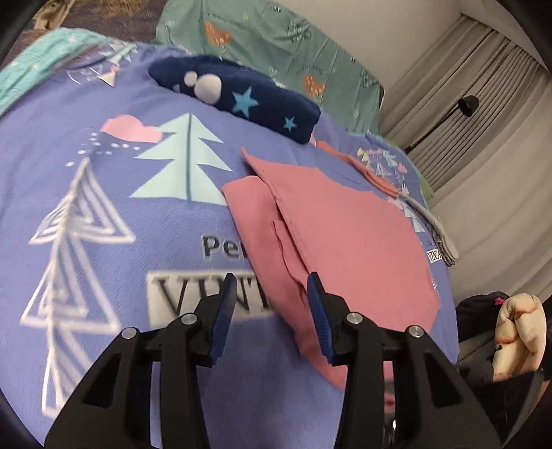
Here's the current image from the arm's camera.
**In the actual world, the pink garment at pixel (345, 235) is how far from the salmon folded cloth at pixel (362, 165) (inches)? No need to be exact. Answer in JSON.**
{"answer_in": 12}

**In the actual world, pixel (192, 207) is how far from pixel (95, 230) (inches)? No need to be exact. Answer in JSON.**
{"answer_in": 3}

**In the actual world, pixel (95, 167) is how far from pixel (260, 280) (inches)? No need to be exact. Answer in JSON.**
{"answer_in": 7}

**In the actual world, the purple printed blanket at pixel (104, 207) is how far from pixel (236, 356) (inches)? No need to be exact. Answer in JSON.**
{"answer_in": 5}

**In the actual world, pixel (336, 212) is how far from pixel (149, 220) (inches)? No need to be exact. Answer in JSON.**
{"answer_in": 8}

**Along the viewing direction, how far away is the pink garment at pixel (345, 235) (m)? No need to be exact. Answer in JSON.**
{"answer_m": 0.24}

